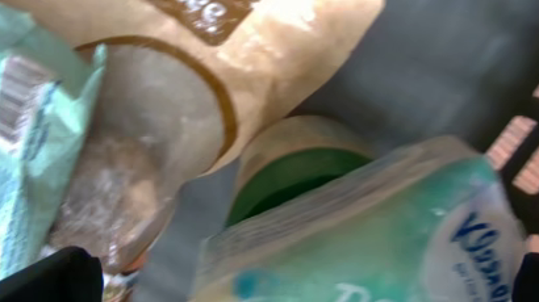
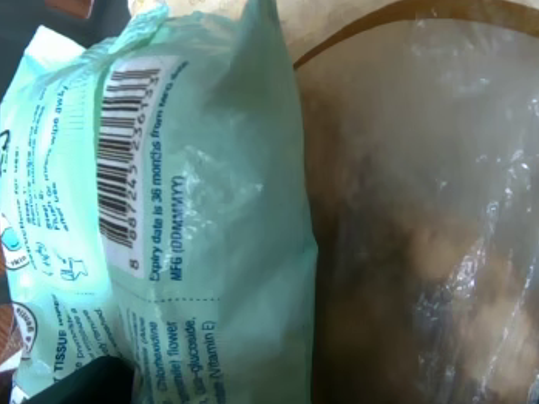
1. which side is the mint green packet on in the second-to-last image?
right
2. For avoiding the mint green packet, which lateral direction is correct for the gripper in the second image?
right
